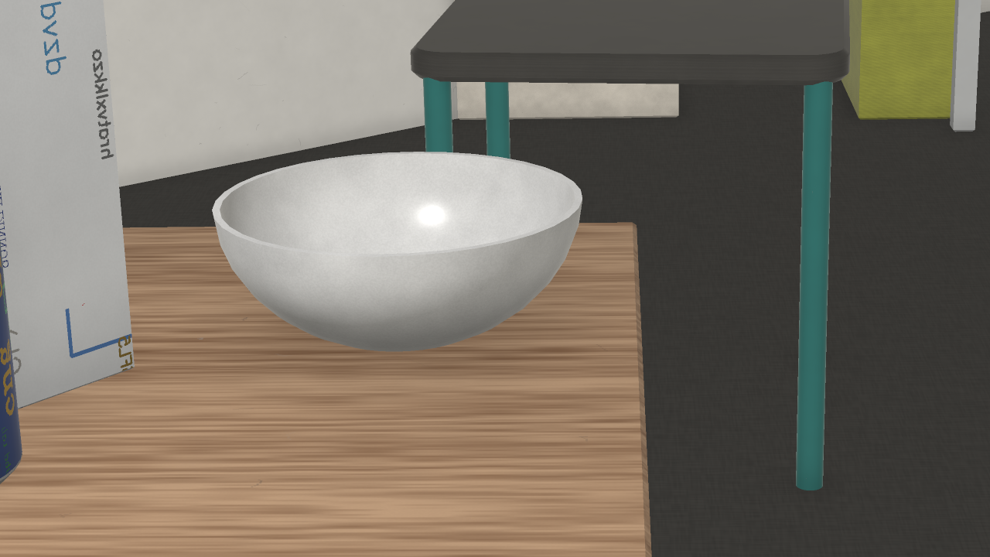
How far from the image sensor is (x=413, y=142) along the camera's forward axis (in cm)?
358.2

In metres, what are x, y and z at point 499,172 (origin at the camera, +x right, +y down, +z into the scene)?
(0.002, -0.045, 0.900)

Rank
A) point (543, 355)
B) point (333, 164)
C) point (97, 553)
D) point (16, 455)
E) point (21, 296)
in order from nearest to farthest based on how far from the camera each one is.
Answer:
point (97, 553) → point (16, 455) → point (21, 296) → point (543, 355) → point (333, 164)

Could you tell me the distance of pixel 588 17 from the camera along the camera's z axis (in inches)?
88.69

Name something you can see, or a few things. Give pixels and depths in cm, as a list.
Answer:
- bowl (398, 222): 91.1 cm

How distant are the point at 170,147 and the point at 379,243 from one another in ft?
8.367

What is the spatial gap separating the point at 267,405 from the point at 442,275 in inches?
3.15

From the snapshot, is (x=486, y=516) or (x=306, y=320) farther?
(x=306, y=320)

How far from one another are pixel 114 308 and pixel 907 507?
57.98 inches

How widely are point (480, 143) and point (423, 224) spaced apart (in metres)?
2.663

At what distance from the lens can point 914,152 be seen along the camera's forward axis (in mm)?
3443

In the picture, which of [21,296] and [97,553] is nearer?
[97,553]

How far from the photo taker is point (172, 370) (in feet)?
2.684

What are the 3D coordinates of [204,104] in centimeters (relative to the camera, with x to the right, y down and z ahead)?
(-47.0, -28.2, 342.3)

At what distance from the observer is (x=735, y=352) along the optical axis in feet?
8.489

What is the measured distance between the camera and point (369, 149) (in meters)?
3.546

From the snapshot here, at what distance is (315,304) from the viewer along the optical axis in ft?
2.608

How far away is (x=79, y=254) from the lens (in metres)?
0.790
